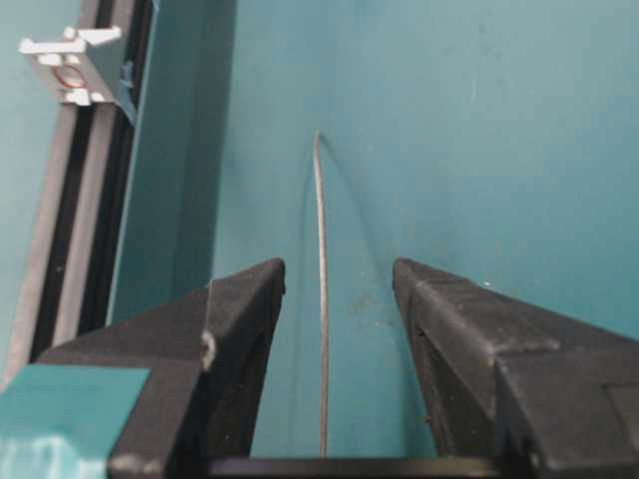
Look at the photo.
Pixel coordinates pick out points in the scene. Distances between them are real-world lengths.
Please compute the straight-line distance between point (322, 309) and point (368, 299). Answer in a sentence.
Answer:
It comes to 16mm.
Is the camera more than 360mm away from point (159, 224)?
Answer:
nope
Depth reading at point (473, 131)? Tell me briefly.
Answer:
About 244mm from the camera.
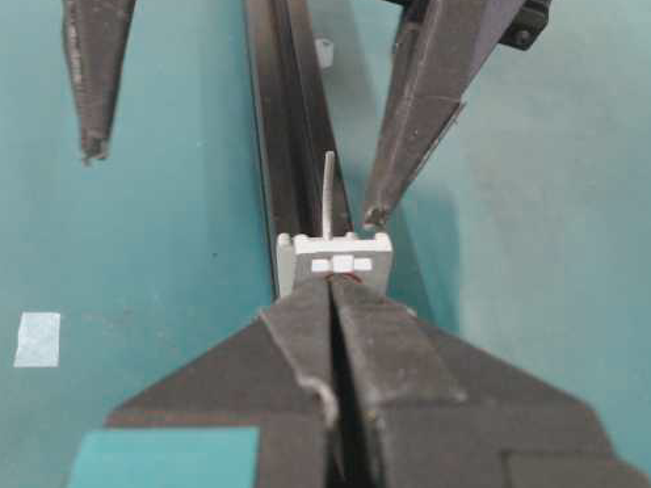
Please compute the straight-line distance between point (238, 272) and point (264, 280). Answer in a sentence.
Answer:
It comes to 8mm.
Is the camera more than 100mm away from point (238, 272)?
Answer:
yep
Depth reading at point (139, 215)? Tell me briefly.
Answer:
About 254mm from the camera.
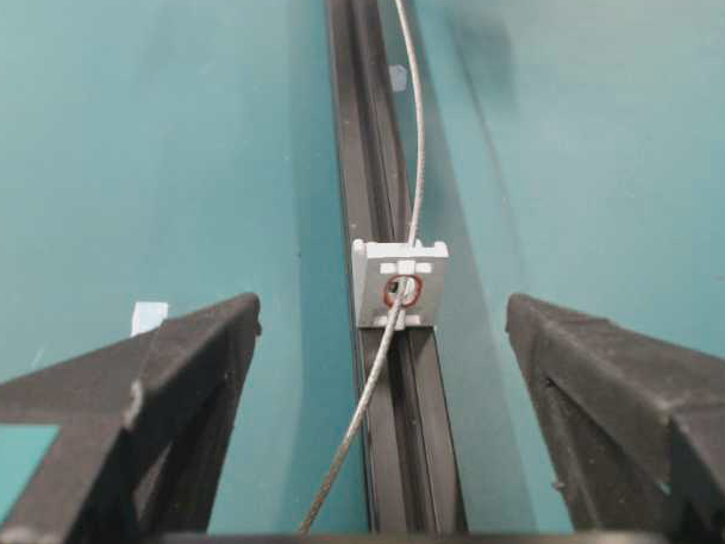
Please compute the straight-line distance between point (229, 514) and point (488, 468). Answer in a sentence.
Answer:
It comes to 71mm.
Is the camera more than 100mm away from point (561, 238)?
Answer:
yep
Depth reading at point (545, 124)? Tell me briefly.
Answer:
About 320mm from the camera.
